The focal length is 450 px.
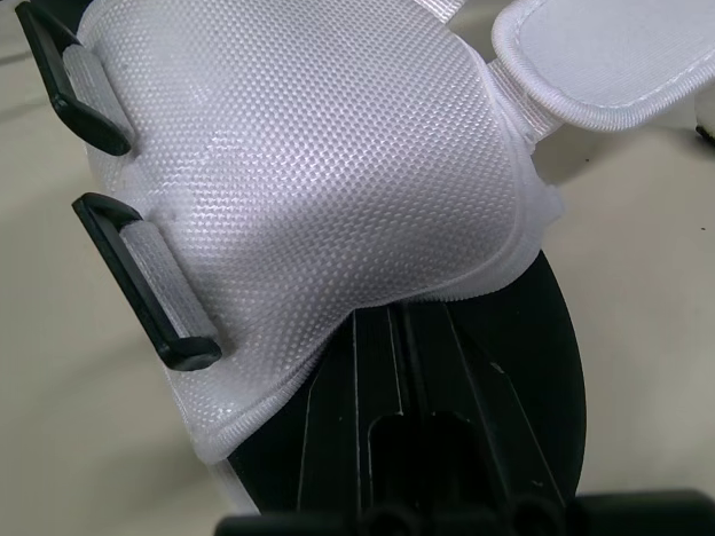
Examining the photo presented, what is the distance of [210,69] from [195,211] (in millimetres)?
28

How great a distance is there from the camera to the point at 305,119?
0.258 ft

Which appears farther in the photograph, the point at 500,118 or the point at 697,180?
the point at 697,180

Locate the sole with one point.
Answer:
[504, 373]

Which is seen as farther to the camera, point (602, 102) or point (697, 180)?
point (697, 180)

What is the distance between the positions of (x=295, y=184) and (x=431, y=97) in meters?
0.031

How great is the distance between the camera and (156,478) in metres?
0.092

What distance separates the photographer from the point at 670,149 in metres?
0.165

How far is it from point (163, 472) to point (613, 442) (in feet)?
0.329

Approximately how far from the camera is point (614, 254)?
0.437 feet

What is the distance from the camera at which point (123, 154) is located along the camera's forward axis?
86mm

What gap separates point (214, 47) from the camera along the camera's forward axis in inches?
3.31

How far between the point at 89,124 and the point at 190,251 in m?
0.030

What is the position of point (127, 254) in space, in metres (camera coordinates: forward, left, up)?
(0.069, 0.036, 0.002)

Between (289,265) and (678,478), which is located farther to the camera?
(678,478)

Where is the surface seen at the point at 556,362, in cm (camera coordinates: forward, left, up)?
(9.7, -4.4, -2.1)

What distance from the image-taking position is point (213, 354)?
0.069 meters

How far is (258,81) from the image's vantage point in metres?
0.081
